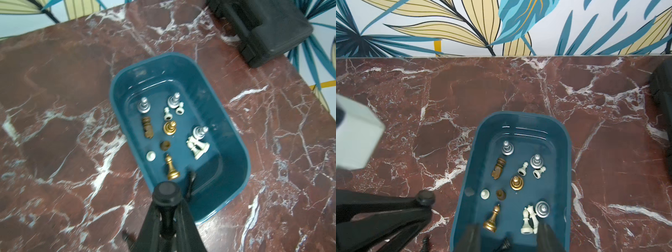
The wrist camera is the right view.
Along where the gripper points, the separation between its tips and the storage box at (462, 207) is 144 millimeters.
Seen from the wrist camera, the storage box at (462, 207) is offset from the fingertips by 71 millimeters left.
